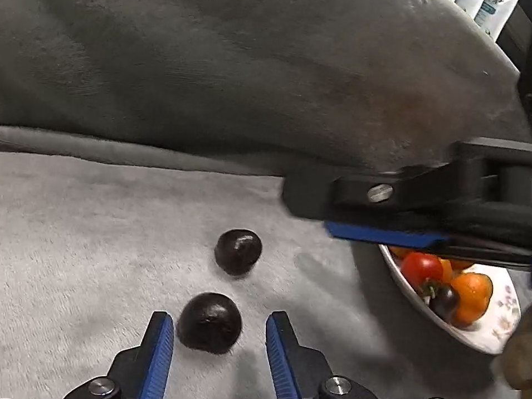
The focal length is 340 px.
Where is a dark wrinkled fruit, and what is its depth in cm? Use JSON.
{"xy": [209, 324], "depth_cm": 13.9}
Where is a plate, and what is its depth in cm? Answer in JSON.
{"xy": [488, 334], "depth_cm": 18.7}
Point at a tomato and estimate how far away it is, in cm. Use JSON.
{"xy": [472, 286], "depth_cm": 19.5}
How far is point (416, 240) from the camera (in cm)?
9.6
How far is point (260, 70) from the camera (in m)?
0.185
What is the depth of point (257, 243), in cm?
18.2
